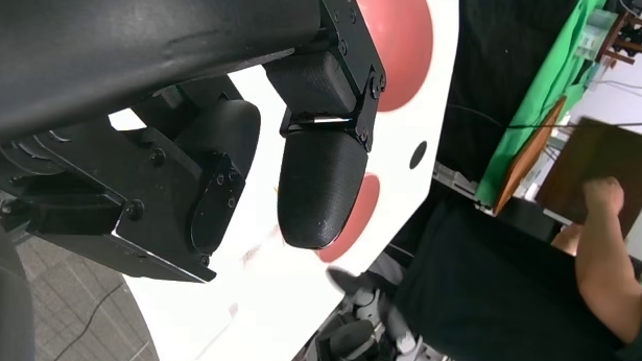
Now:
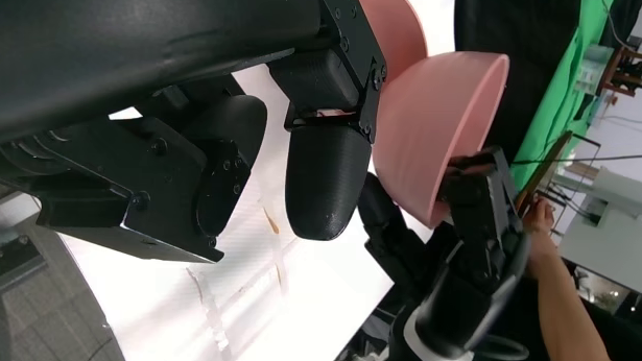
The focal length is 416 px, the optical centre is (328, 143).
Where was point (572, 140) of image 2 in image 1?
[567, 104]
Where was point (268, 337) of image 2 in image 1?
[271, 294]
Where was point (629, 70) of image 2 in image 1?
[631, 35]
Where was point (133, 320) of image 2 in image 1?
[148, 283]
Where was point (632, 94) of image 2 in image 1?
[631, 60]
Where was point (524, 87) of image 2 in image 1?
[525, 52]
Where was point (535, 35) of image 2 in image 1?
[539, 1]
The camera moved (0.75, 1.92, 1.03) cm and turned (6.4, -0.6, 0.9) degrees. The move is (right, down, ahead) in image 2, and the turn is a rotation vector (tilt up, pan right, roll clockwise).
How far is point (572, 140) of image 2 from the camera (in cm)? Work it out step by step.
In image 1: (567, 104)
Lens distortion: small
Corrected for the turn = (567, 104) rotated by (-6.4, 0.6, -0.9) degrees = (571, 147)
Shift in y = 147 - 140 = 7 px, too small to triangulate
Depth: about 138.7 cm
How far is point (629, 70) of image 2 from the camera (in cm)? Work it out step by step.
In image 1: (631, 35)
Lens distortion: small
Corrected for the turn = (631, 35) rotated by (-6.4, 0.6, -0.9) degrees = (629, 78)
Shift in y = 78 - 70 = 8 px, too small to triangulate
Depth: about 114.4 cm
